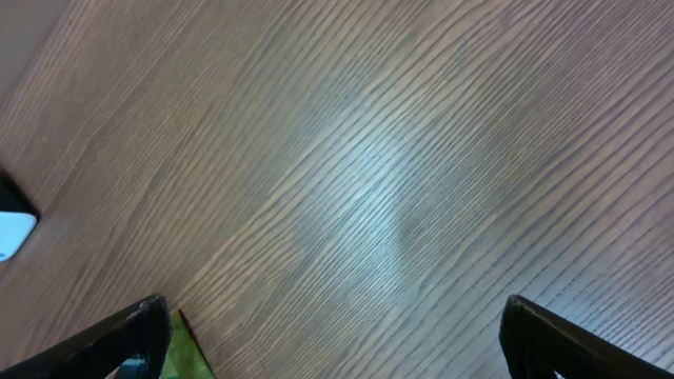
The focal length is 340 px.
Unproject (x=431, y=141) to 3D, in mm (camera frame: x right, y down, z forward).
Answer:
(88, -42, 308)

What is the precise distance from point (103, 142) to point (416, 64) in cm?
37.7

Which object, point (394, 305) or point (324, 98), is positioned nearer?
point (394, 305)

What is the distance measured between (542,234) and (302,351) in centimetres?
24.6

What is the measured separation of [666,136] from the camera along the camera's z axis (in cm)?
26.0

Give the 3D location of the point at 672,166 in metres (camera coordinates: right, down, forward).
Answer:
(0.258, -0.016, 0.259)

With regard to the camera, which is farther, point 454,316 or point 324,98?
point 324,98

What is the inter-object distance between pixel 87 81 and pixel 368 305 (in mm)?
433

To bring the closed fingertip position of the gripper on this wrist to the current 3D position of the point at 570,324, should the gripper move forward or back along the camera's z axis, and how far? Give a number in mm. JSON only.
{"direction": "back", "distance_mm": 21}

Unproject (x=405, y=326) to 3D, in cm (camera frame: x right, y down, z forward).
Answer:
(6.6, 12.7, 31.1)

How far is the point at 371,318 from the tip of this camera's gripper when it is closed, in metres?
0.244

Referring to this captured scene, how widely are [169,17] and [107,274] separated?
31.4 cm

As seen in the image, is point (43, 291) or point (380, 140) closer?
point (380, 140)

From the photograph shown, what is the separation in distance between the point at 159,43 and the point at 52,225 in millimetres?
274

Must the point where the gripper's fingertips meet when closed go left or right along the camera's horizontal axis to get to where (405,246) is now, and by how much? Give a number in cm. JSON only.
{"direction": "right", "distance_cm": 6.6}

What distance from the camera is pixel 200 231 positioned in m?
0.374

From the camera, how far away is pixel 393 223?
316 mm

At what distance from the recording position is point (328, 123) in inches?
13.20

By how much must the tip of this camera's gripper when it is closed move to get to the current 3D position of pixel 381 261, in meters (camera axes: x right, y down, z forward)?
(0.045, 0.034, 0.223)

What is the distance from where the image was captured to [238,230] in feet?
1.185

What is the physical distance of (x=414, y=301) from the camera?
1.015 ft

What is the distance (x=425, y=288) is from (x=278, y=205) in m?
0.163

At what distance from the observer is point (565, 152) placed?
0.913 ft

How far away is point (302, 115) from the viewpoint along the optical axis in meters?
0.343

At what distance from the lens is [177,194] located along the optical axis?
0.384 metres
